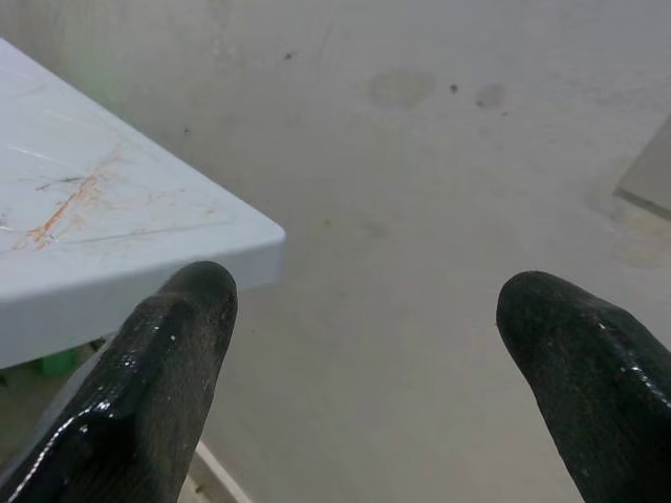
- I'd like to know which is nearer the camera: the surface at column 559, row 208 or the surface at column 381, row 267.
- The surface at column 559, row 208.
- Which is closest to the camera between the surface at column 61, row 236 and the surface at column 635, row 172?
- The surface at column 61, row 236.
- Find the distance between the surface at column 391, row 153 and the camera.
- 49.5 centimetres.
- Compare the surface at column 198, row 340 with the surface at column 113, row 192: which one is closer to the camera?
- The surface at column 198, row 340.
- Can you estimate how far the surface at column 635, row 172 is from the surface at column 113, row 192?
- 42.9 centimetres.
